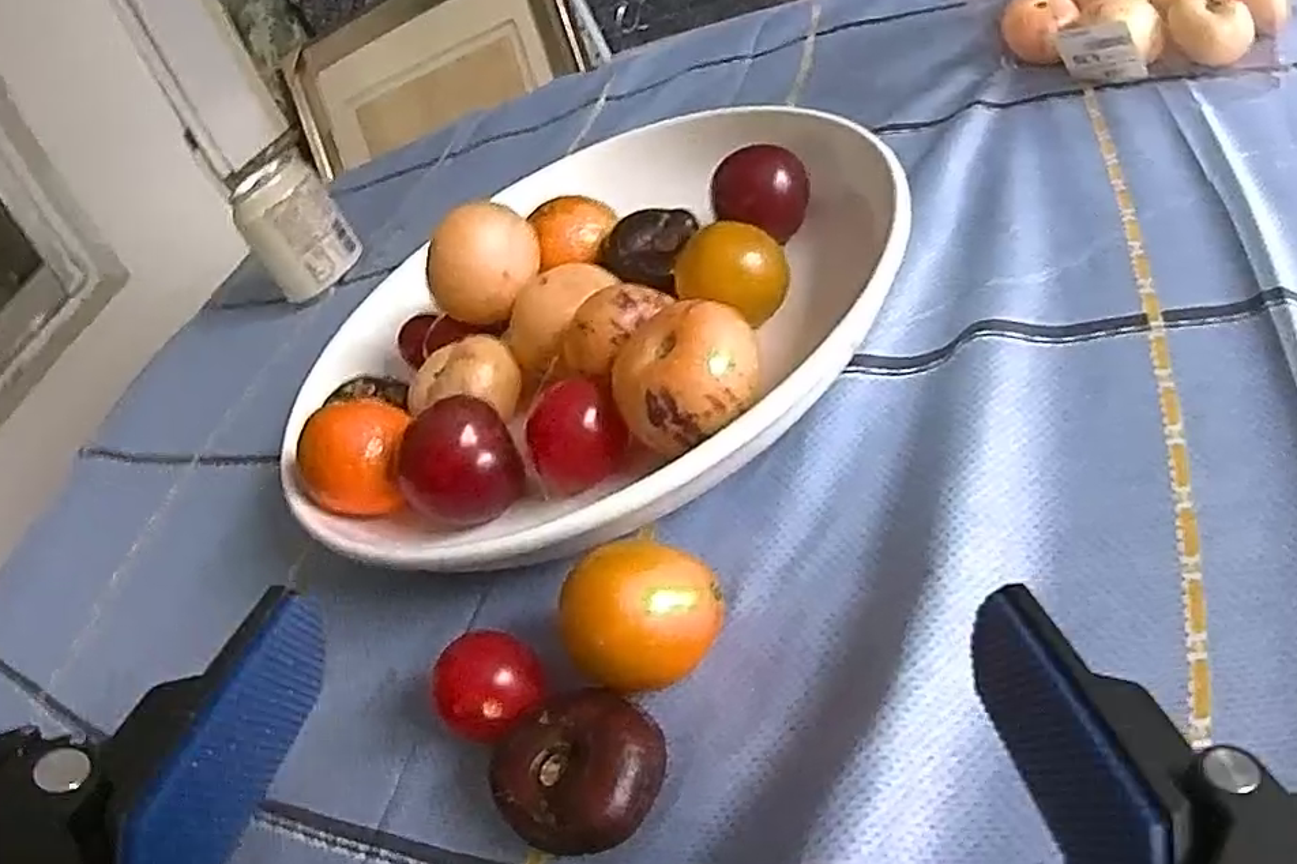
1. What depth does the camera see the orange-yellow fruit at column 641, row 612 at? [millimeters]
Around 183 mm
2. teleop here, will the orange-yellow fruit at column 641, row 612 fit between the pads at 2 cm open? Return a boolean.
False
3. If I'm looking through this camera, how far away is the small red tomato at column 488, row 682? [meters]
Around 0.193 m
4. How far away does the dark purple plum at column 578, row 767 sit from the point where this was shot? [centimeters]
Around 17.0 cm
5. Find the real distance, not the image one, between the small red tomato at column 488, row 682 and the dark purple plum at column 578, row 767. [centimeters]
Around 3.5 cm
